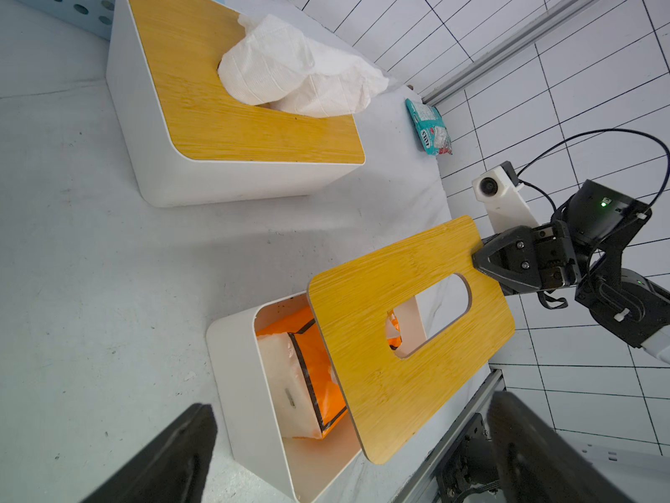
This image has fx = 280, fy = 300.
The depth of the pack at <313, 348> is two hundred thirty-three millimetres.
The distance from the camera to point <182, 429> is eighty-three millimetres.
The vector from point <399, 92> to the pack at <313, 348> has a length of six hundred sixty millimetres.
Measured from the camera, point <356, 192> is four hundred seventy millimetres away.
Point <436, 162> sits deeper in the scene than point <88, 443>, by five hundred seventy-two millimetres.
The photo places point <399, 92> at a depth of six hundred ninety-four millimetres.
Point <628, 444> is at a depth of five hundred sixty-two millimetres.
